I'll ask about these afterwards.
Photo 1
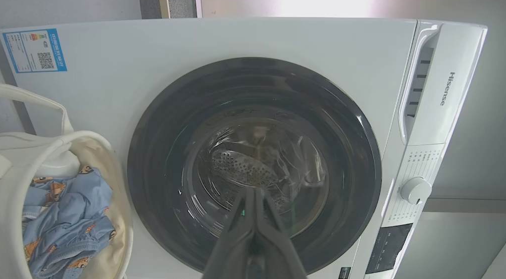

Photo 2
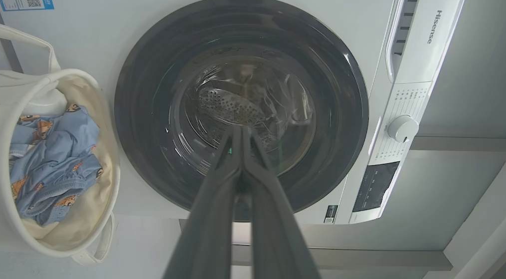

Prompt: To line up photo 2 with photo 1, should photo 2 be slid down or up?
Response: down

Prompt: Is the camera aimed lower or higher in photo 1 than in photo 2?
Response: higher

